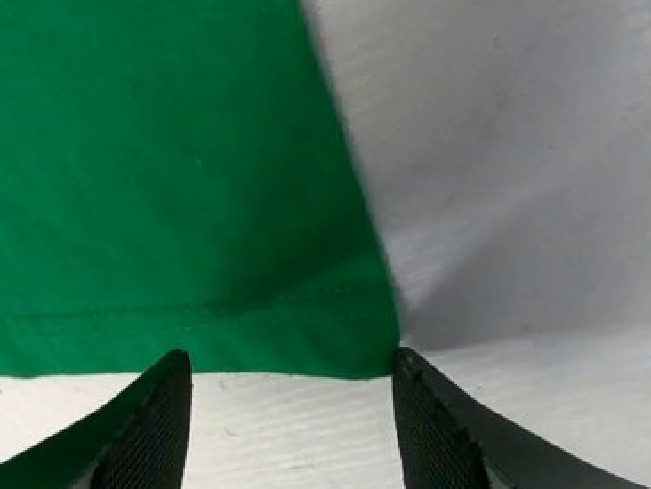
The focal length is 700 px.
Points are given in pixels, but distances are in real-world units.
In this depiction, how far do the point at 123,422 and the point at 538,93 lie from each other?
0.269 ft

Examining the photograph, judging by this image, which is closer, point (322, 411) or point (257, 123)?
point (257, 123)

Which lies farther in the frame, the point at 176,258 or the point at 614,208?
the point at 176,258

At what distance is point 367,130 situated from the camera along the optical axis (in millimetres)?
125

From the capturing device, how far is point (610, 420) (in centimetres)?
15.2

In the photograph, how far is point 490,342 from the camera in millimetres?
147

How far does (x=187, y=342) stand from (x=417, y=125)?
0.271 feet

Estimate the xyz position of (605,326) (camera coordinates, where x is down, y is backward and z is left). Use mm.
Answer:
(16, -137, -55)

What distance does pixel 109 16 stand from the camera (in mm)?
123

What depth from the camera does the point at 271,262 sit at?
0.15m

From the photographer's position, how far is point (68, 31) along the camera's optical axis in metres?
0.13

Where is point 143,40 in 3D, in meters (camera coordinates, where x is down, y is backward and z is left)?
(-0.036, -0.124, 0.032)

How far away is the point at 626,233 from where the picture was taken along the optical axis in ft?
0.41

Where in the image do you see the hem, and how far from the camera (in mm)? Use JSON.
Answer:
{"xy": [287, 365], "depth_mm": 166}

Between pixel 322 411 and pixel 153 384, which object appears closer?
pixel 153 384

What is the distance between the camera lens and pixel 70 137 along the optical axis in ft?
0.46

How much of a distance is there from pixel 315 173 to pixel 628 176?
0.178ft

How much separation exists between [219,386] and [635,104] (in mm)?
118
